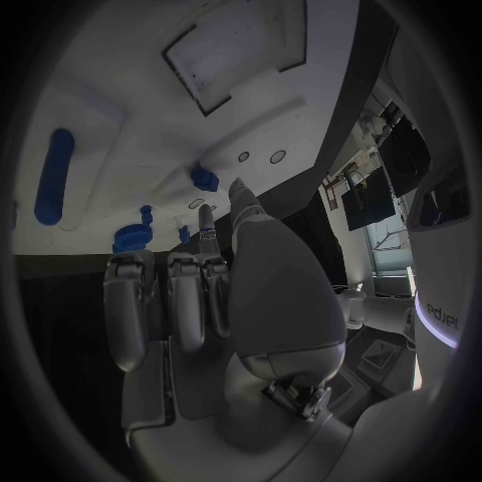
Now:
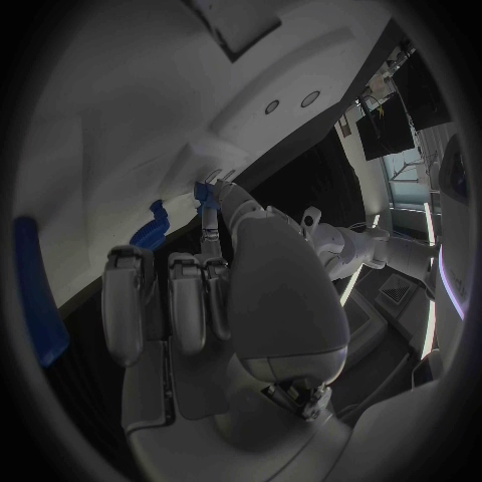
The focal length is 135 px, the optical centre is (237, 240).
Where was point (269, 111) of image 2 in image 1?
[242, 160]
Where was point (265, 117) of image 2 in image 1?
[239, 164]
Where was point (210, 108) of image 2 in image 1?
[197, 146]
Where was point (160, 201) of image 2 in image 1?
[149, 207]
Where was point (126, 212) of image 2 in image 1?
[123, 199]
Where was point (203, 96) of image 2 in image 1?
[193, 136]
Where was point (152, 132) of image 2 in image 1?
[158, 146]
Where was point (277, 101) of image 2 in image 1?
[247, 153]
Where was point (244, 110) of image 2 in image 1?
[221, 154]
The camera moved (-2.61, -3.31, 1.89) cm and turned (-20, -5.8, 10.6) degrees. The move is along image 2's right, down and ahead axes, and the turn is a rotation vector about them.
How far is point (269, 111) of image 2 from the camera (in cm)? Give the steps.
In image 1: (242, 160)
Lens distortion: too large to triangulate
Depth by eye ≈ 9.1 cm
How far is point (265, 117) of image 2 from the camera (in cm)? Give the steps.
In image 1: (239, 164)
Lens distortion: too large to triangulate
Depth by eye ≈ 9.8 cm
